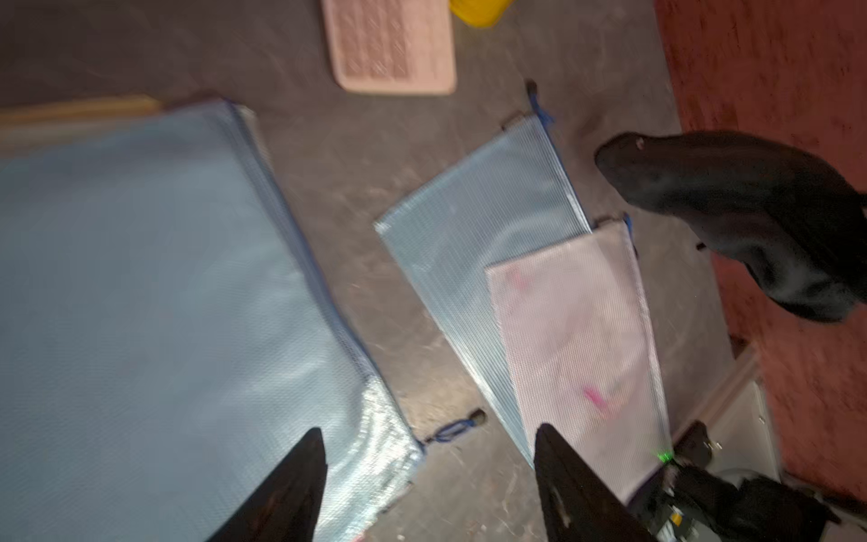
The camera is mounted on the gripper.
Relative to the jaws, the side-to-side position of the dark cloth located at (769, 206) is 284 millimetres right.
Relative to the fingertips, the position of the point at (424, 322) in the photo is higher.
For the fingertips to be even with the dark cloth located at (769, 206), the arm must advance 186 millimetres.
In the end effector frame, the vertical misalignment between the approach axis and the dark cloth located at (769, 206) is 17 millimetres up.
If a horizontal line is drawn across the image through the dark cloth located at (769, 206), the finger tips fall below it.
